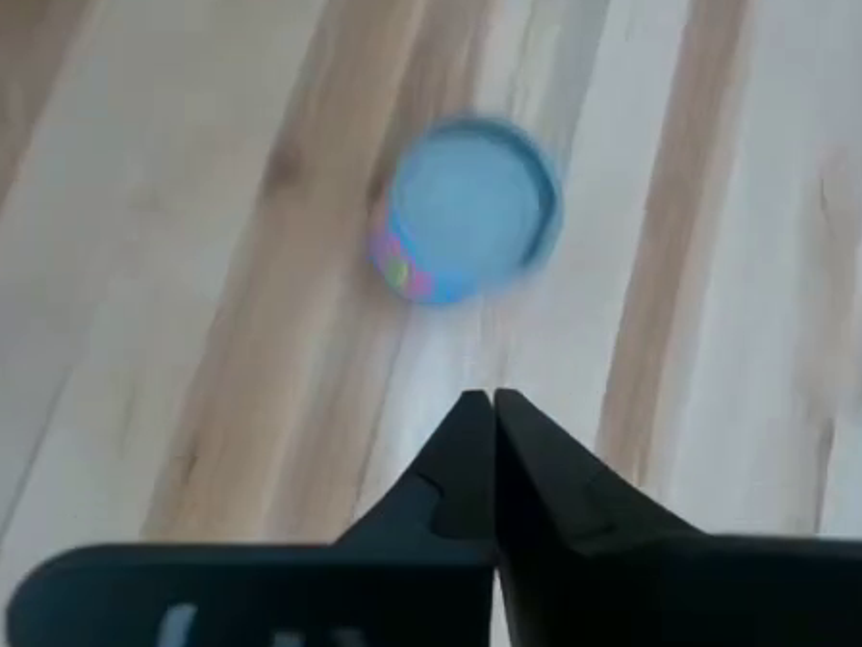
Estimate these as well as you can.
Measured across, the can comes to 6 centimeters.
From the viewpoint of this photo, the can is 23 centimeters away.
